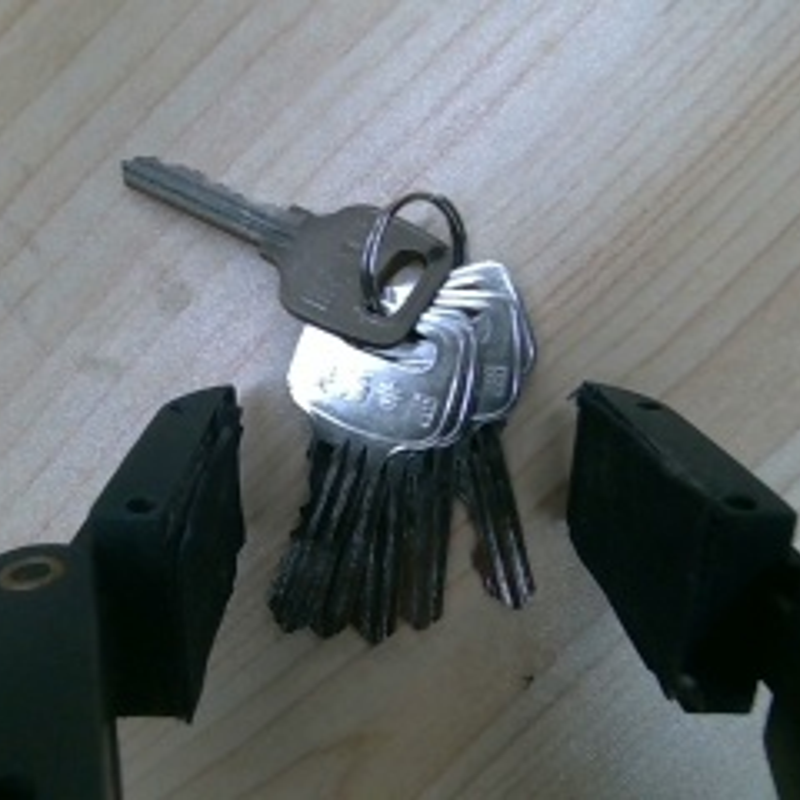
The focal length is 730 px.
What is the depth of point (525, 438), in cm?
10.9
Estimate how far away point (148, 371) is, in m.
0.113
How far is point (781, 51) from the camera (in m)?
0.105
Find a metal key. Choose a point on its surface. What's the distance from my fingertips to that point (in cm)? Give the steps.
Where the fingertips would meet: at (395, 448), depth ≈ 11.4 cm
Metal key: at (311, 241), depth ≈ 10.9 cm
Forward = object depth - fingertip depth = 10.9 - 11.4 = -0.5 cm
Right of the fingertips ≈ -1.3 cm
Down from the fingertips ≈ -3.1 cm
Total distance = √(forward² + right² + down²) = √((-0.5)² + (-1.3)² + (-3.1)²) = 3.4 cm
